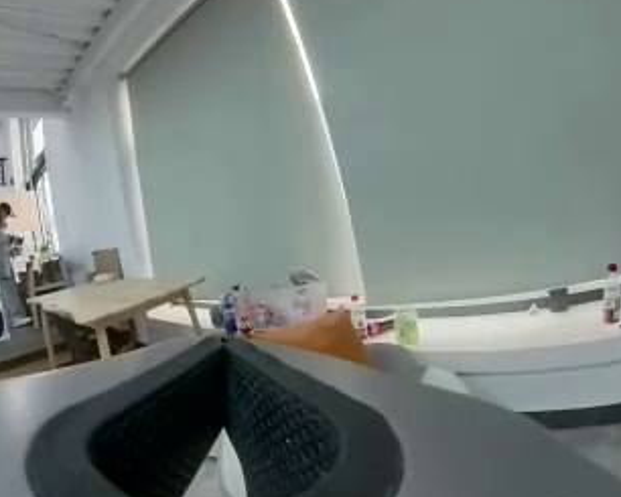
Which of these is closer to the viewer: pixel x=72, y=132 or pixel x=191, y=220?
Pixel x=191, y=220.
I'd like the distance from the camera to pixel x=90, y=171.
8.0 feet.
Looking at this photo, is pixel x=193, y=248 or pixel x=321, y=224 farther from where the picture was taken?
Pixel x=193, y=248.
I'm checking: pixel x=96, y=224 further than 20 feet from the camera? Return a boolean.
False
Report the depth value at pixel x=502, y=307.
4.4 feet.
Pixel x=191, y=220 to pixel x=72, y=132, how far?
6.8 feet.
